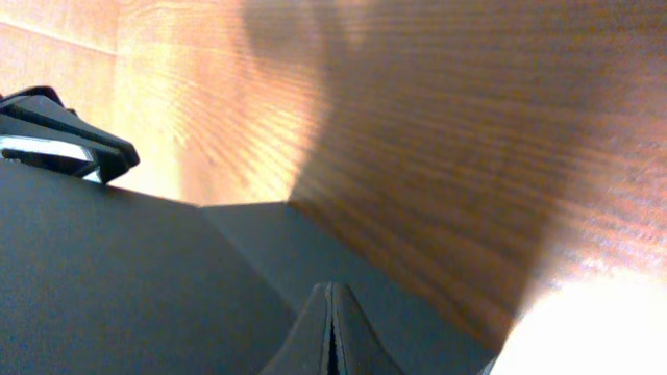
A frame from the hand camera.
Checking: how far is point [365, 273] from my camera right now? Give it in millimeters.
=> 230
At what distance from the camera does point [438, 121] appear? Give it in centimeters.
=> 20.1
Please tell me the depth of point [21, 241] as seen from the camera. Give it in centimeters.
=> 14.6
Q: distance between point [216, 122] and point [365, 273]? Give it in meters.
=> 0.282
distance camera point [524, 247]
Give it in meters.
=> 0.168
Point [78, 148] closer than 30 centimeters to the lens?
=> Yes.
